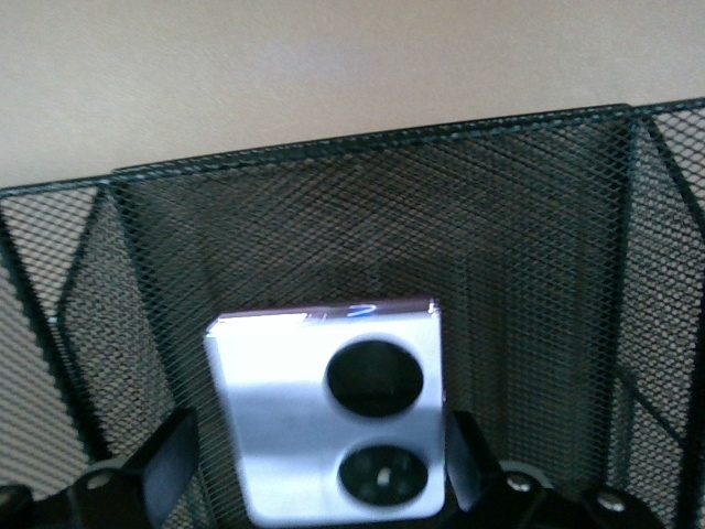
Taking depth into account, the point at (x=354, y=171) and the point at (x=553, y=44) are 102 mm apart.
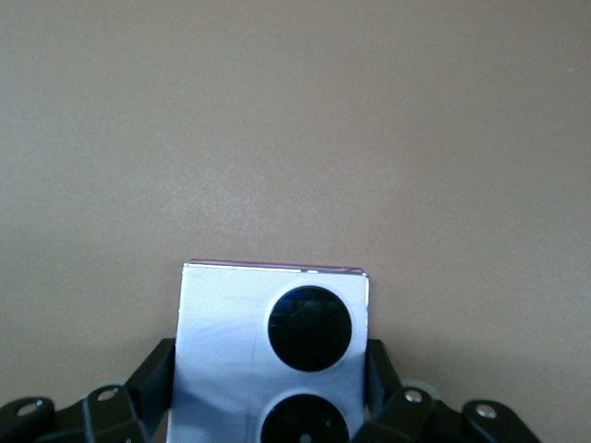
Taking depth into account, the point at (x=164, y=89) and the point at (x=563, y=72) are 197 mm apart.
